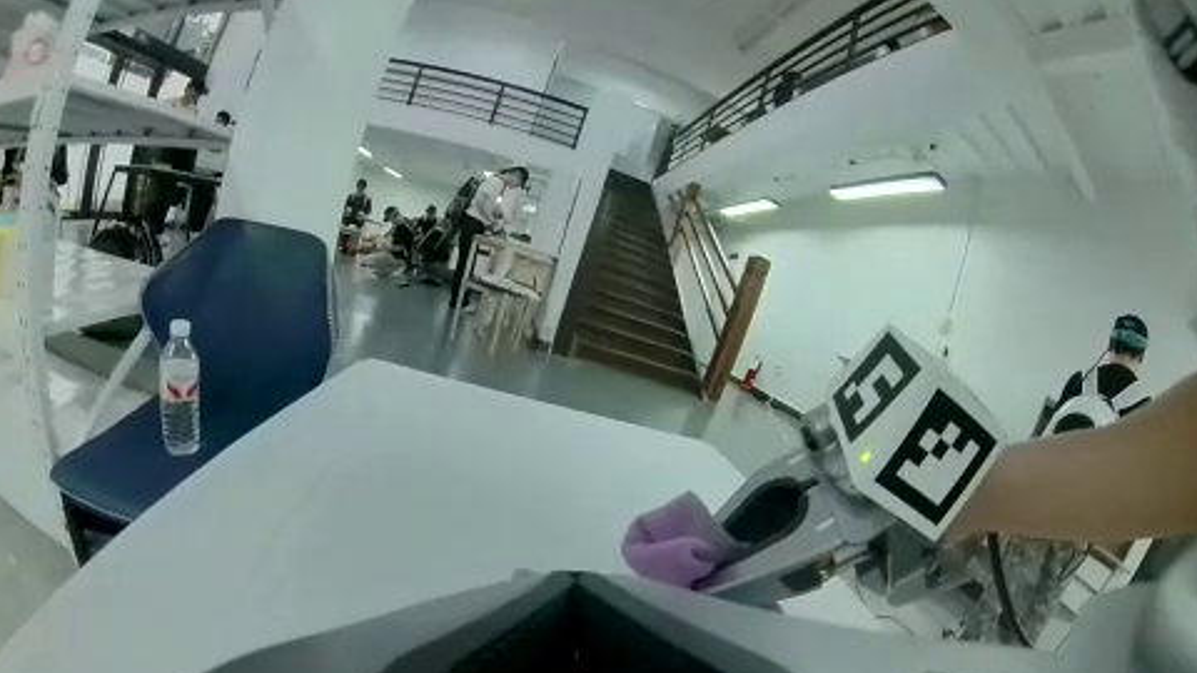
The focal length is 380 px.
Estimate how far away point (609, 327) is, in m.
3.05
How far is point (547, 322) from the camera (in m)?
2.72
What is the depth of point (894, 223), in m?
2.47
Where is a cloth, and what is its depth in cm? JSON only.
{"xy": [679, 547], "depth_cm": 21.6}
